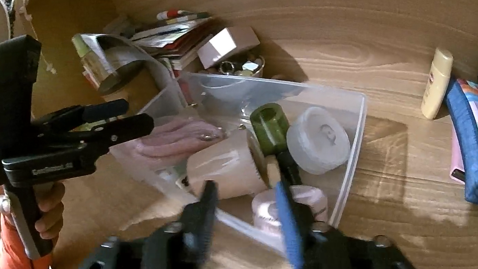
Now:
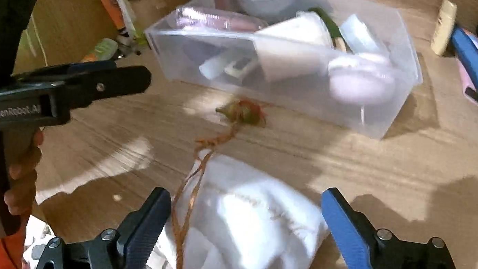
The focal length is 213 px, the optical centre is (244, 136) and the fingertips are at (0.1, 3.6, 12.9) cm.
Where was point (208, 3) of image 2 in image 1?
[174, 90]
